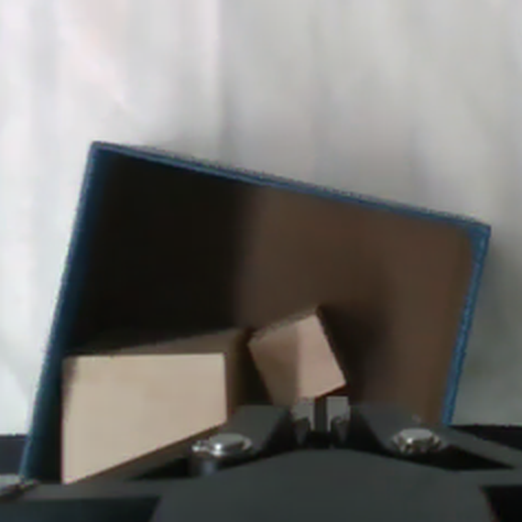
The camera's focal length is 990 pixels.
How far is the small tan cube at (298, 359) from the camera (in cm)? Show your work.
Physical span ≈ 3.0 cm
Edges: (261, 375), (331, 347)
Span in the image = sqrt((331 - 261)^2 + (375 - 347)^2) = 75 px
Depth = focal length * physical span / span in the image = 990 * 3.0 / 75 = 39.6 cm
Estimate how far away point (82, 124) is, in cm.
42.7
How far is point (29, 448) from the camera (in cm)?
35.9
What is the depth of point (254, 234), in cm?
42.2
